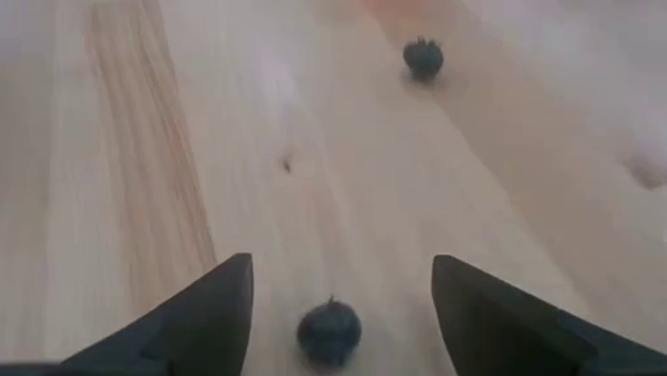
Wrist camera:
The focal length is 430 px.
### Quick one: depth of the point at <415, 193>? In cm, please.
14.6

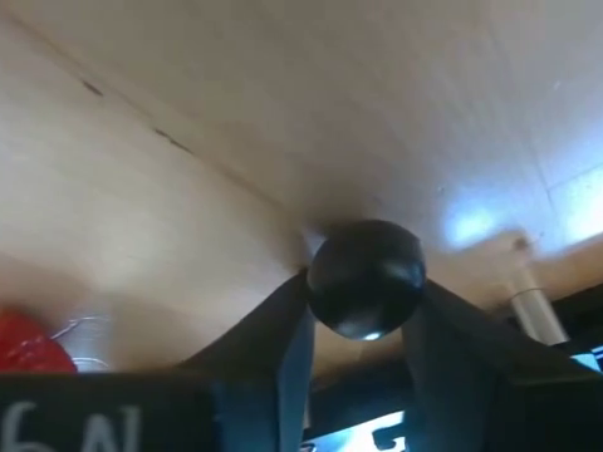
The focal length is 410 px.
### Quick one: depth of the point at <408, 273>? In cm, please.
8.4

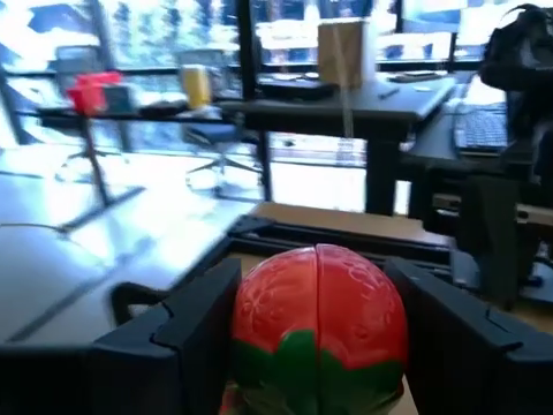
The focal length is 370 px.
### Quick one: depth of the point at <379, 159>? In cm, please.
75.8

